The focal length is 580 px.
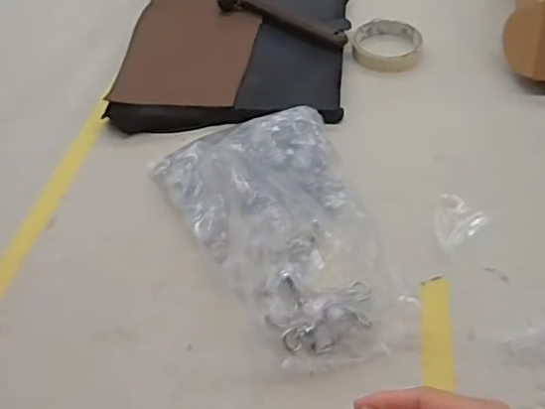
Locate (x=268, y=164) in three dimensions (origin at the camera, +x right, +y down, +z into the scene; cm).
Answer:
(-0.4, -3.8, 55.2)

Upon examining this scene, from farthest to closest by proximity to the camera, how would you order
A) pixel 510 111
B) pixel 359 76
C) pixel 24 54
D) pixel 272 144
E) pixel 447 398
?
1. pixel 24 54
2. pixel 359 76
3. pixel 510 111
4. pixel 272 144
5. pixel 447 398

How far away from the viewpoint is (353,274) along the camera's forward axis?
0.50m

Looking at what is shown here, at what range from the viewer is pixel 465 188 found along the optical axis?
57.4cm

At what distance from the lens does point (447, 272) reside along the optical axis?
51.0cm

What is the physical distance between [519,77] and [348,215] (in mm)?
296

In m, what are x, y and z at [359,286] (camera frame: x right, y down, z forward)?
(0.073, 0.069, 0.488)

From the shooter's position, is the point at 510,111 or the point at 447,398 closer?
the point at 447,398

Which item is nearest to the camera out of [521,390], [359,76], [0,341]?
[521,390]

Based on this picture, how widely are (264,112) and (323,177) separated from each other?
137 mm

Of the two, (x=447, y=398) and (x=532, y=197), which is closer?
(x=447, y=398)

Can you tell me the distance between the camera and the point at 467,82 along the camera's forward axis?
0.68 metres

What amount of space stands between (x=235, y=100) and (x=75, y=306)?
0.934 ft

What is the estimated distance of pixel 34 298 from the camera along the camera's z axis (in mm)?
521

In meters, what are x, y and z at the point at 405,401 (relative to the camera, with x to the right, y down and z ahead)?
(0.074, 0.110, 0.324)

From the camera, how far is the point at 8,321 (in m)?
0.50

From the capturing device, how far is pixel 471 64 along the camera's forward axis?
2.364 feet

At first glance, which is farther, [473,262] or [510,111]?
[510,111]

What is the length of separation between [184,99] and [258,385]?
352mm

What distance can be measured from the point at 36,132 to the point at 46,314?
26.3 cm

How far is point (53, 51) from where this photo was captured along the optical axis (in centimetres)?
78.8

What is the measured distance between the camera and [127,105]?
2.198 feet

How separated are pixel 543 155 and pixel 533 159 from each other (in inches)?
0.47
